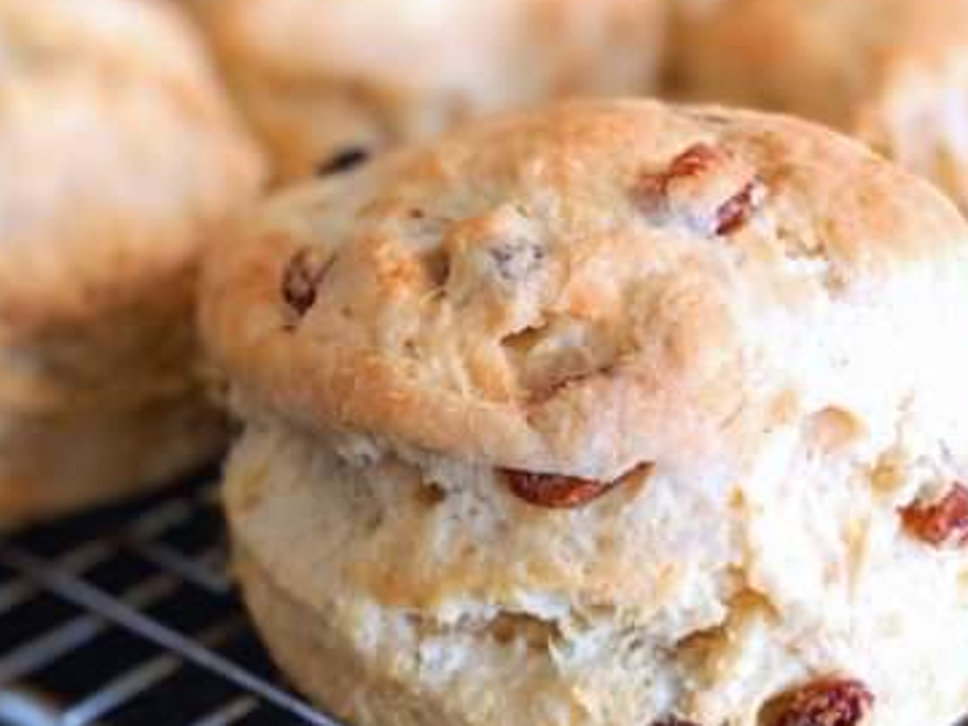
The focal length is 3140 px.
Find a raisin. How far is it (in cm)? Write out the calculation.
Pixel: (560, 488)
Opposite edges: (509, 488), (646, 469)
Apparent size = √((646 - 509)² + (488 - 469)²) = 138 px
Actual size ≈ 1.1 cm
Depth = focal length × actual size / apparent size = 3140 × 1.1 / 138 = 25.0 cm
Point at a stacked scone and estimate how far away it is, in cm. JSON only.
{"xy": [622, 447], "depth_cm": 25.5}
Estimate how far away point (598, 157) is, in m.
0.277
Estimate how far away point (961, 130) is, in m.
0.317
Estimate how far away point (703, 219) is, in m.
0.270
